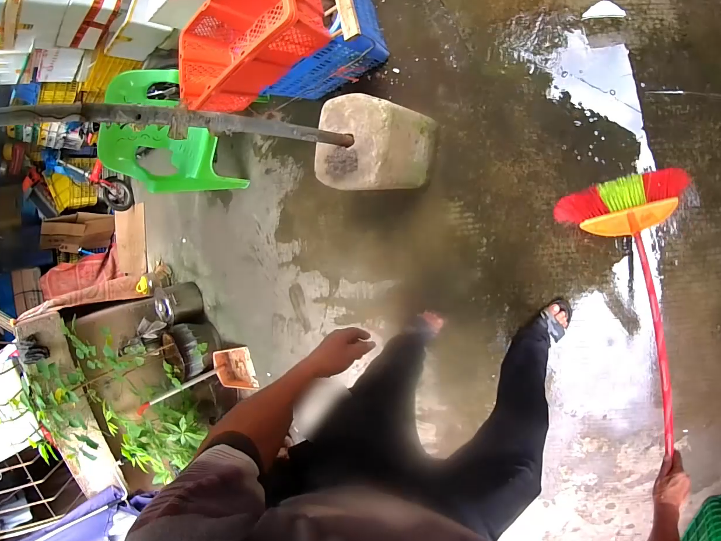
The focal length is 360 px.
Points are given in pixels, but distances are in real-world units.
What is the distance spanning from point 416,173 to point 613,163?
58.8 cm

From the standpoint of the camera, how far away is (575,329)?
1.014m

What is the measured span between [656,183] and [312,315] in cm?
137.5

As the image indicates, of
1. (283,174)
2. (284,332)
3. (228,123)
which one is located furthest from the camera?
(284,332)

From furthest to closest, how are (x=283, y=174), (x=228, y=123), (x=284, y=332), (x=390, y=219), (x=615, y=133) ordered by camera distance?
1. (x=284, y=332)
2. (x=283, y=174)
3. (x=390, y=219)
4. (x=615, y=133)
5. (x=228, y=123)

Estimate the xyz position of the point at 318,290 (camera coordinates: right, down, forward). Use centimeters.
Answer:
(-17.7, 8.2, 149.0)

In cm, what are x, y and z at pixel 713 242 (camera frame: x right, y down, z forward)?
(99.8, -6.8, 64.5)

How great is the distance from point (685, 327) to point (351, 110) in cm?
116.2

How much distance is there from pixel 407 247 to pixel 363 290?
254mm

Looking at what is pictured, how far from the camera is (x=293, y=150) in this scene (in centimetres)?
143.3

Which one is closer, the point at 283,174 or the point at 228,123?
the point at 228,123

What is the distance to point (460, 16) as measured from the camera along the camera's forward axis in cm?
94.8

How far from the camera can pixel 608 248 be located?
852 mm

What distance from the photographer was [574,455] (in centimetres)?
99.9

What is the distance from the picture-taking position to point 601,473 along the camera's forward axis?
950mm

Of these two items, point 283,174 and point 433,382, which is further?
point 283,174

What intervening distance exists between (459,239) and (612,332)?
0.620 meters

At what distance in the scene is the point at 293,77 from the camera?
42.11 inches

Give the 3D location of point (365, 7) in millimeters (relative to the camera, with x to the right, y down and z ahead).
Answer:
(-29, -892, 987)

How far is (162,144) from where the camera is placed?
1603mm

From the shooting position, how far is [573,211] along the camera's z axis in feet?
2.865

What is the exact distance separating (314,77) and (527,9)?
0.757 m
